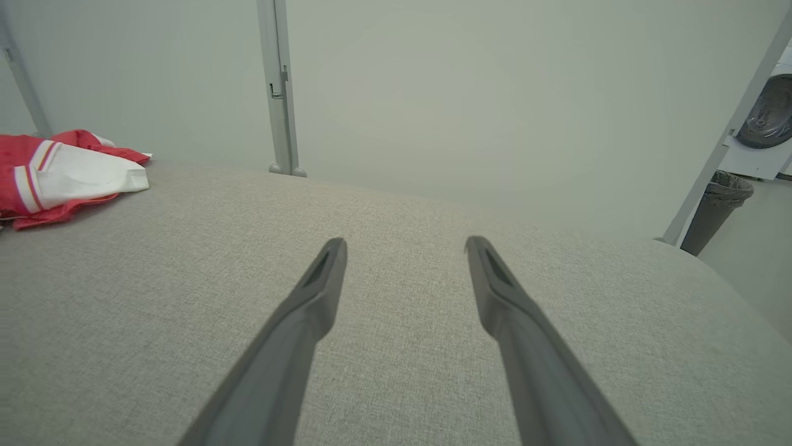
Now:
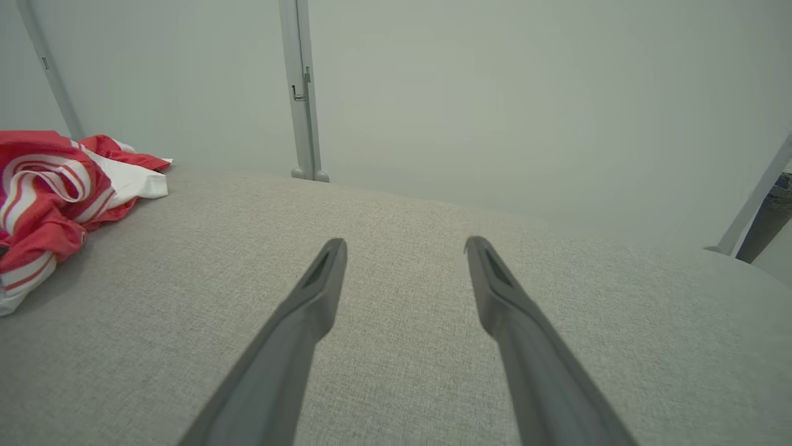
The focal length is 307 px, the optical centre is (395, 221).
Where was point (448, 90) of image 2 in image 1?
[420, 92]
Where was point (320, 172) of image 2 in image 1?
[298, 169]
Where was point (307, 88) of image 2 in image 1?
[285, 86]
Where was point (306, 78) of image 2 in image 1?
[284, 77]
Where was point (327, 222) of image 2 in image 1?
[306, 212]
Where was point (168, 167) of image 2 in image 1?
[148, 161]
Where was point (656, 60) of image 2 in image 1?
[604, 69]
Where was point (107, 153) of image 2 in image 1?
[89, 147]
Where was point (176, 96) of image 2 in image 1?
[150, 91]
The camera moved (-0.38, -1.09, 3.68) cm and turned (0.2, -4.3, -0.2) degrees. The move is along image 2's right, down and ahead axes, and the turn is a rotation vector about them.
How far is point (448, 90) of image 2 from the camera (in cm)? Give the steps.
In image 1: (420, 92)
Lens distortion: small
With the camera's turn undone = (420, 92) rotated by (-0.2, 4.3, 0.2) degrees = (444, 92)
Shift in x = 444 - 448 = -4 px, too small to triangulate
Depth ≈ 60.3 cm
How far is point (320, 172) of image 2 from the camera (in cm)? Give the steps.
In image 1: (298, 169)
Lens distortion: small
With the camera's turn undone = (298, 169) rotated by (-0.2, 4.3, 0.2) degrees = (323, 171)
Shift in x = 323 - 320 = 3 px, too small to triangulate
Depth ≈ 79.1 cm
